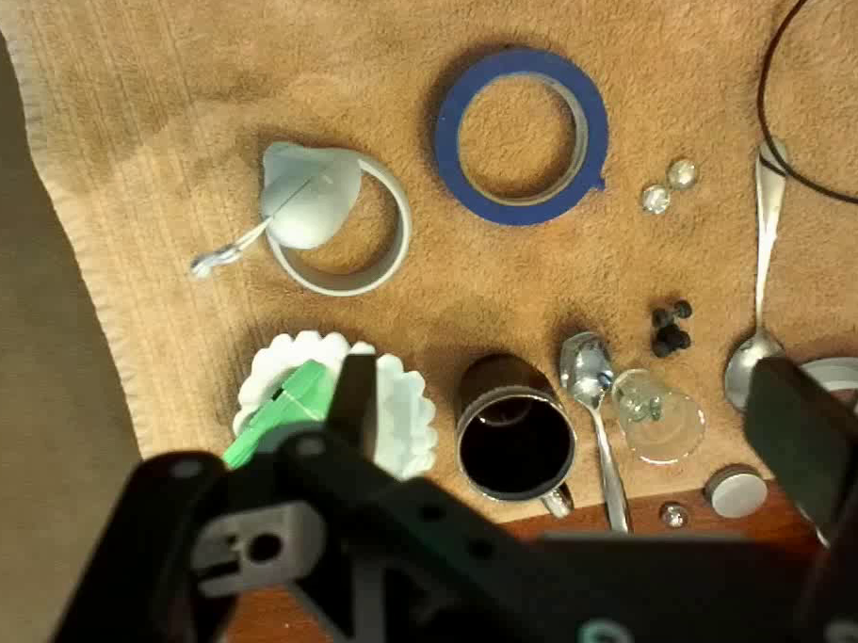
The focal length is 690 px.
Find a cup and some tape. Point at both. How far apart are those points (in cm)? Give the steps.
Cup: pixel (513, 423), depth ≈ 49.6 cm
Tape: pixel (530, 62), depth ≈ 41.1 cm
Difference across the image ≈ 22.9 cm
Depth difference = 49.6 - 41.1 = 8.5 cm
Distance = sqrt(difference across the image^2 + depth difference^2) = sqrt(22.9^2 + 8.5^2) = 24.4 cm
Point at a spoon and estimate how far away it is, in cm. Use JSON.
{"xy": [585, 371], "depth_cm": 46.9}
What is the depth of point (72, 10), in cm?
41.5
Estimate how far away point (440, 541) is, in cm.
8.5
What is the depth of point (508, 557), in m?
0.082
